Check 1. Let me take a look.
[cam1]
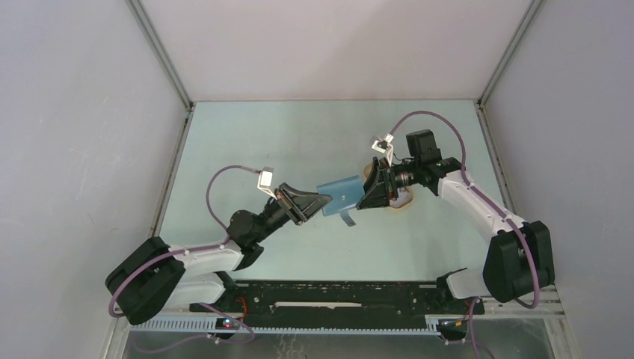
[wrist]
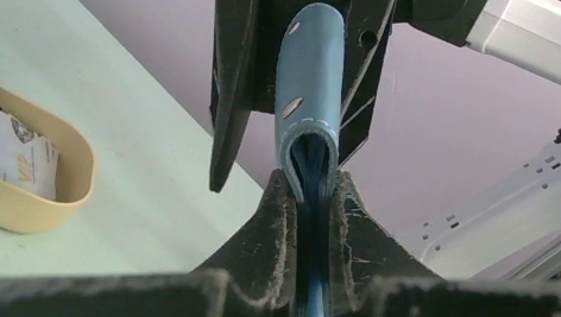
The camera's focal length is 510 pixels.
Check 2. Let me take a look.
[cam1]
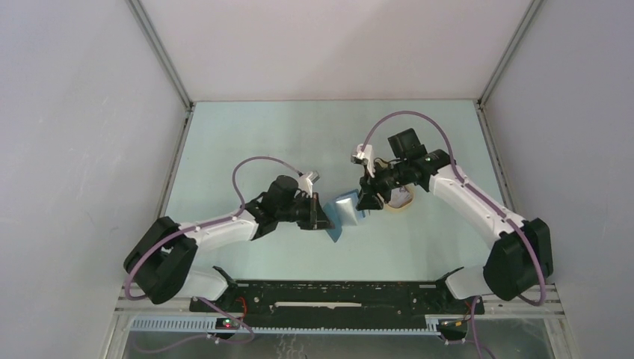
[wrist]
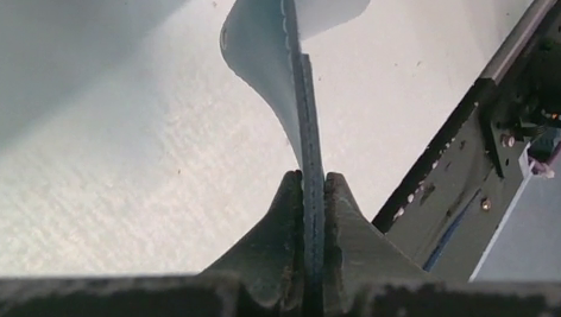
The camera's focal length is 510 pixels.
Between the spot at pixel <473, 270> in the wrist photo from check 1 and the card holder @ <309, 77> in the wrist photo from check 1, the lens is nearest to the card holder @ <309, 77> in the wrist photo from check 1.
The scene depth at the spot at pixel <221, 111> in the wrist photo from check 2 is 222 mm.
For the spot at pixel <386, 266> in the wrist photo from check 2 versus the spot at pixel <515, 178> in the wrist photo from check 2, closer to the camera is the spot at pixel <386, 266> in the wrist photo from check 2.
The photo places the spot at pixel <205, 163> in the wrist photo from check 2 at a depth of 222 mm.
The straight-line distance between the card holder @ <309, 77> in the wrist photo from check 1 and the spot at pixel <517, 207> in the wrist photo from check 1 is 371 mm.
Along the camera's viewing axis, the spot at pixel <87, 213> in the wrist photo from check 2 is 192 mm out.
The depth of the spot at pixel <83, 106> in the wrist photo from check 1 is 561 mm.
